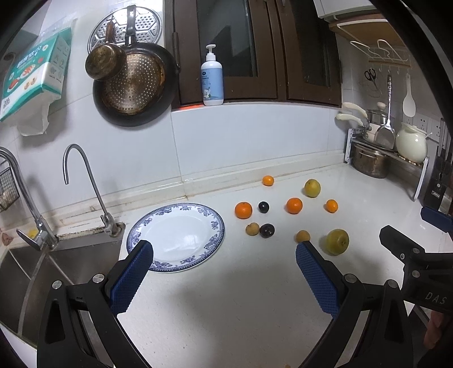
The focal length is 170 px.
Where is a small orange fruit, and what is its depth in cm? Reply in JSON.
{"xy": [243, 210], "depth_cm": 38.6}
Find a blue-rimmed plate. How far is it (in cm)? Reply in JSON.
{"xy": [184, 234], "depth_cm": 35.9}
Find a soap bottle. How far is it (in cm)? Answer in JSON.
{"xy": [211, 69], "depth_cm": 37.8}
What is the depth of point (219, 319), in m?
0.20
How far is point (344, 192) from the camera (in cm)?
45.1
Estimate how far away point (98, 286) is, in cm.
5.6
